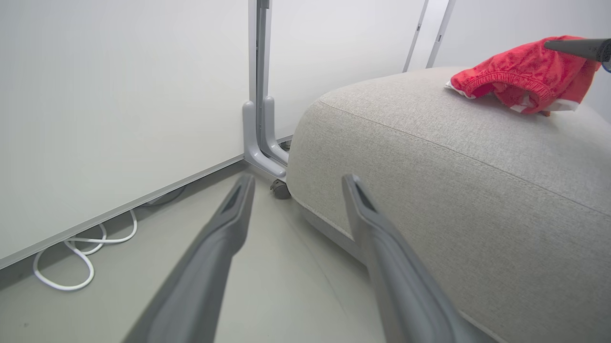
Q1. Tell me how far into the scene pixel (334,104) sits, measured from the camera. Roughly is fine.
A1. ~17 inches

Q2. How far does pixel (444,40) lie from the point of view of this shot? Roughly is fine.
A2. ~46 inches

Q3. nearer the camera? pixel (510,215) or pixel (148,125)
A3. pixel (510,215)

